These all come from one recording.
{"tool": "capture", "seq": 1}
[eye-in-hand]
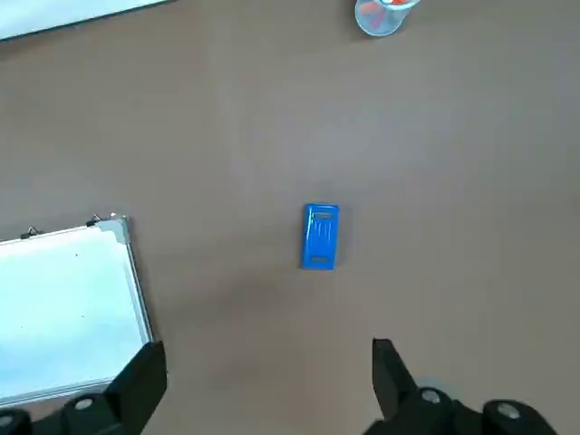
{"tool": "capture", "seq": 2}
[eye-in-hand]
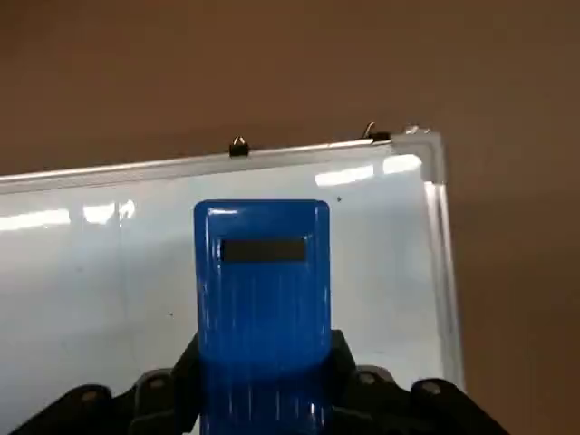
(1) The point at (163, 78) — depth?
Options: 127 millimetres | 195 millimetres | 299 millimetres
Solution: 299 millimetres
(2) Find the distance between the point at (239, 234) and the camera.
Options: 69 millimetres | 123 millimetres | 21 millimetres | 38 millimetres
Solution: 123 millimetres
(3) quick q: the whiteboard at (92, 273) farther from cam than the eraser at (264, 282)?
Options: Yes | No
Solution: Yes
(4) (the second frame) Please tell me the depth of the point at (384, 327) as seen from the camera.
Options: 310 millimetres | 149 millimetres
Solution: 310 millimetres
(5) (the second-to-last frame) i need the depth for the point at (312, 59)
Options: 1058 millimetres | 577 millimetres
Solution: 577 millimetres
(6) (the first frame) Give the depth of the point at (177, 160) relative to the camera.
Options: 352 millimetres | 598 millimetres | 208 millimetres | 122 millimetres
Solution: 598 millimetres
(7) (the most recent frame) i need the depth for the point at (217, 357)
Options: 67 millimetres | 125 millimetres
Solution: 125 millimetres
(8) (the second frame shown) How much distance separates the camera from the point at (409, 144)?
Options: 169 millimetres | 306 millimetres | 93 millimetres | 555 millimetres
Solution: 306 millimetres
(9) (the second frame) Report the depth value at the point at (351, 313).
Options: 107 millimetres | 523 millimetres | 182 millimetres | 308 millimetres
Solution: 308 millimetres
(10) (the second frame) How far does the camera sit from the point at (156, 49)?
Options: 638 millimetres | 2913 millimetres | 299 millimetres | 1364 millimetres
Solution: 299 millimetres
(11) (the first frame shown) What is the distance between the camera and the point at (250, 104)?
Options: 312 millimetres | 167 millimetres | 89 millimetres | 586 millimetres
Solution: 586 millimetres
